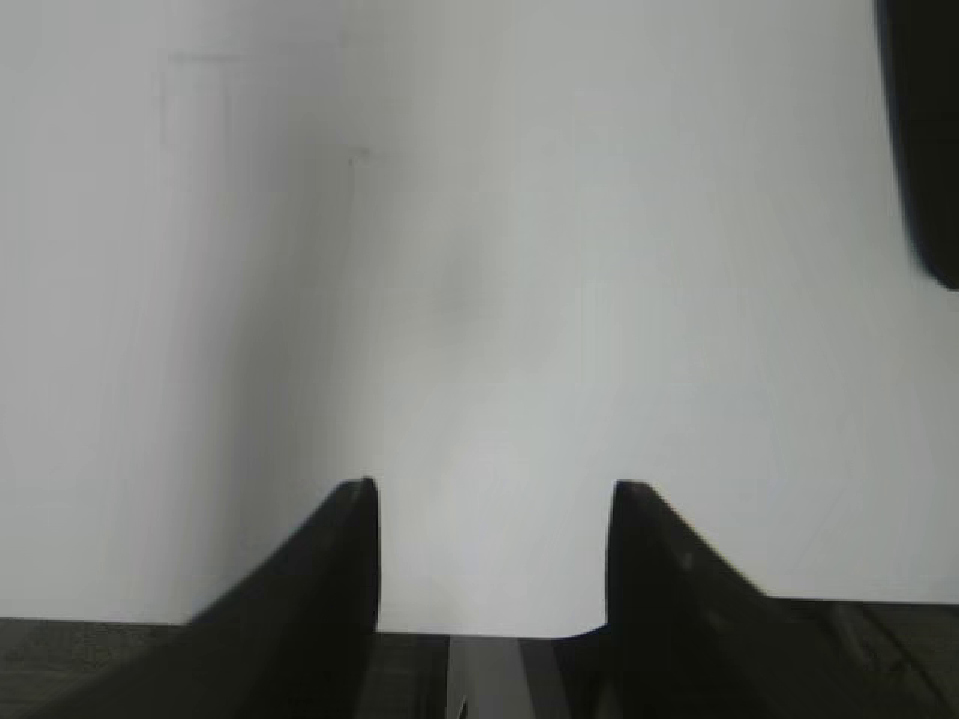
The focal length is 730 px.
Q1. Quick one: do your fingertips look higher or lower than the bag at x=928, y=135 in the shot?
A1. The fingertips are lower in the shot.

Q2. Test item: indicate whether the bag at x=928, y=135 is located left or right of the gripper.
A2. The bag at x=928, y=135? right.

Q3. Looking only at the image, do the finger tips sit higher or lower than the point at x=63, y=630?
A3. The finger tips are higher in the image.

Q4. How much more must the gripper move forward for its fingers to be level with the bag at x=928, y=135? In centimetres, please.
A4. Close to 20.8 centimetres.

